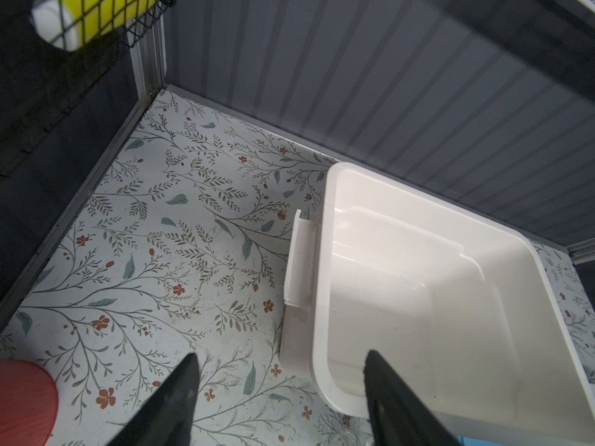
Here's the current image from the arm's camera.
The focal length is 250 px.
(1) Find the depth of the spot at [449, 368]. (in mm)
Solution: 416 millimeters
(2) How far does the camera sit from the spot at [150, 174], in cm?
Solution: 38.7 centimeters
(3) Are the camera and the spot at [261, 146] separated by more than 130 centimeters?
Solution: No
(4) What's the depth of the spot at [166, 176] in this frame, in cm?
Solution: 39.6 centimeters
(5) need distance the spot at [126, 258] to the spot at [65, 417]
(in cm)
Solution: 16.5 centimeters
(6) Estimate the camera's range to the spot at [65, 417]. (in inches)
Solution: 9.5 inches
